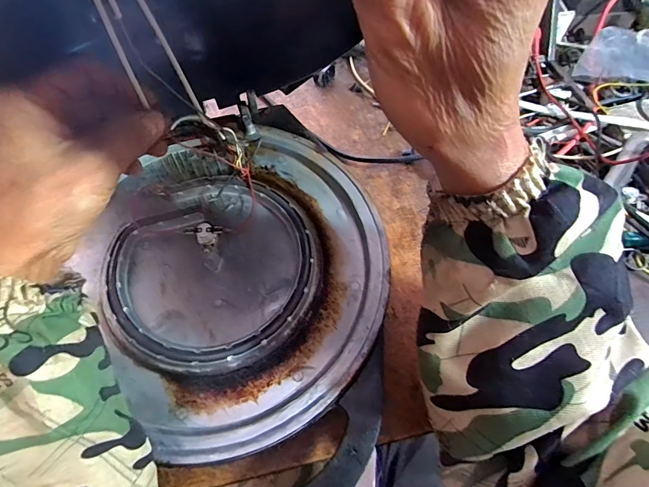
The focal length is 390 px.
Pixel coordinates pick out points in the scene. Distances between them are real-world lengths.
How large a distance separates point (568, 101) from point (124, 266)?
0.535 meters

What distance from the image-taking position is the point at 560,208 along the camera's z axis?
0.171 meters

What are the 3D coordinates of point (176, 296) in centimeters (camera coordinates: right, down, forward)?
(-12.9, 4.6, 33.7)

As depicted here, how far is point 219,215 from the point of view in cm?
37.1

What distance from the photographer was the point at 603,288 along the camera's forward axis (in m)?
0.208

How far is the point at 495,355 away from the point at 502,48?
0.170 metres

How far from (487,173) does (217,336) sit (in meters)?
0.247

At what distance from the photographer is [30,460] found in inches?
7.86

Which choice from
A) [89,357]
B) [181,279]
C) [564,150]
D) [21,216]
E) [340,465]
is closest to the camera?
[21,216]

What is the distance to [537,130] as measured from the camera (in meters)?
0.498

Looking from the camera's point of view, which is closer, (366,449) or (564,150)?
(366,449)

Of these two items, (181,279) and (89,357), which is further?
(181,279)

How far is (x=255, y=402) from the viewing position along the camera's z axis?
297mm

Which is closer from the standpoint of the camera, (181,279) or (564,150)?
(181,279)

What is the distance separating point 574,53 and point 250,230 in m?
0.533

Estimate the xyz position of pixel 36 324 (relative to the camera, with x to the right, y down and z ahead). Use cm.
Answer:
(-14.9, 4.2, 20.0)

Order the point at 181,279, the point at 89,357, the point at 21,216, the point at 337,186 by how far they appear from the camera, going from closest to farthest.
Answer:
the point at 21,216, the point at 89,357, the point at 181,279, the point at 337,186

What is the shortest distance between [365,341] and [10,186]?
0.245m

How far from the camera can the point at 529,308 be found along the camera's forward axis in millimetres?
209

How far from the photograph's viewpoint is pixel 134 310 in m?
0.328

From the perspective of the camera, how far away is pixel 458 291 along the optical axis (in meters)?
0.202

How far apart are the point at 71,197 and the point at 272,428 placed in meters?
0.201

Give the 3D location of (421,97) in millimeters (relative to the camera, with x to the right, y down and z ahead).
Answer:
(36, -54, 143)
